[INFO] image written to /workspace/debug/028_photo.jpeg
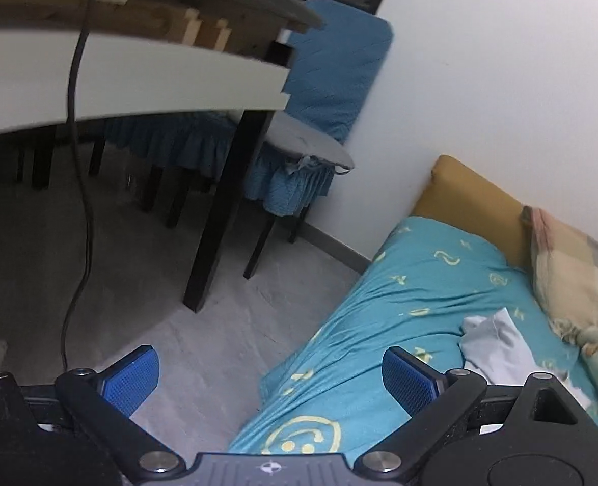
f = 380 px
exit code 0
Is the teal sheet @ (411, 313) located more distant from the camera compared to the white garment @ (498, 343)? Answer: Yes
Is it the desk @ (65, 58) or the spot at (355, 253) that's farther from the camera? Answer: The spot at (355, 253) is further away.
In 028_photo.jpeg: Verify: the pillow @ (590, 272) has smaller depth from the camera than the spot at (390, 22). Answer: Yes
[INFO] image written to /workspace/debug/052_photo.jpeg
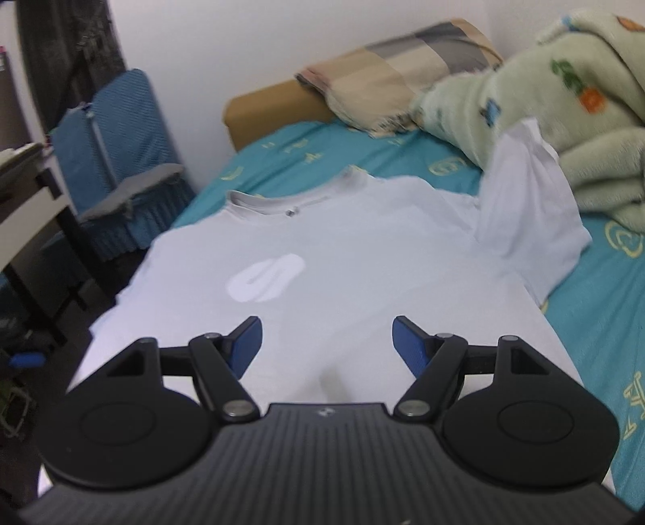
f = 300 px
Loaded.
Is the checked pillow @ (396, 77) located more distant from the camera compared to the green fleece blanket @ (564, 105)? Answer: Yes
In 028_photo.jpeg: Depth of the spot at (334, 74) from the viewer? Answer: The camera is 126.8 cm from the spot at (334, 74).
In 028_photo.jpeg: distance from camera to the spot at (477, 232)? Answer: The spot at (477, 232) sits about 112.6 cm away.
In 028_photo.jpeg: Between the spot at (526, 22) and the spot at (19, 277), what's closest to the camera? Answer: The spot at (19, 277), I think.
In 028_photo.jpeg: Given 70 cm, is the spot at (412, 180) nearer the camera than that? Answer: No
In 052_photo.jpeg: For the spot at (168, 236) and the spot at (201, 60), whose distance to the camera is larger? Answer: The spot at (201, 60) is deeper.
